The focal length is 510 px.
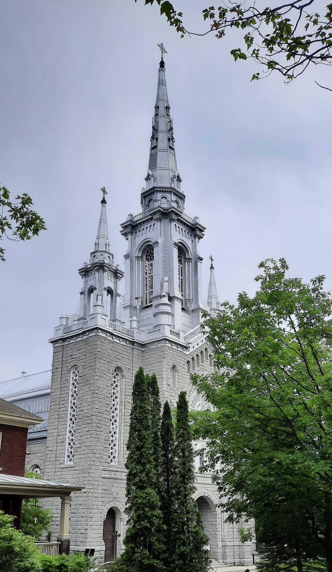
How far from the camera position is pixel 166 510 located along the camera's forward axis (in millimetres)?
19750

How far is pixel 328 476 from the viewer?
43.0 ft

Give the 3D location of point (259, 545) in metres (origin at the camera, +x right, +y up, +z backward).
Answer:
(5.73, -15.99, -31.70)

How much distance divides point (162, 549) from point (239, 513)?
13.1ft

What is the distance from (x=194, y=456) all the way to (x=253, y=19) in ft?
53.8

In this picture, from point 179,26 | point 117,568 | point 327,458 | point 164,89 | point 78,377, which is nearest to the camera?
point 179,26

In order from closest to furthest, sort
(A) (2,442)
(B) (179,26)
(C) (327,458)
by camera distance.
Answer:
(B) (179,26), (C) (327,458), (A) (2,442)

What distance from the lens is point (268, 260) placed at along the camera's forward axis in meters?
18.2

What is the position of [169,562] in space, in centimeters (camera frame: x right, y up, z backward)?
(12, -1005, -1869)

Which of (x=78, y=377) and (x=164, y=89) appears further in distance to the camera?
(x=164, y=89)

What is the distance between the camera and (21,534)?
45.6 feet

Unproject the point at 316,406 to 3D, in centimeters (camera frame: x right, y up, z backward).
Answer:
(390, -313, -1335)

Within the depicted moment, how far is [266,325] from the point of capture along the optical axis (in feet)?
53.8

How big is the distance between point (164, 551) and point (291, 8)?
59.7 ft

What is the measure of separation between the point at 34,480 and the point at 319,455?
39.1 ft

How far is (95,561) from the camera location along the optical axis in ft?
86.2

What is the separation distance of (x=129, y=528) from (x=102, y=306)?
1551cm

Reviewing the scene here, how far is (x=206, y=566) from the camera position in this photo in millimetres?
19281

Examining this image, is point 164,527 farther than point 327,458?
Yes

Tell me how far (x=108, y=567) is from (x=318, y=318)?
1112 cm

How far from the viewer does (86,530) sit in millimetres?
26609

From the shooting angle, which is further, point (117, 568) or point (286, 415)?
point (117, 568)

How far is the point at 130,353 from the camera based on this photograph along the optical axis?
3294cm
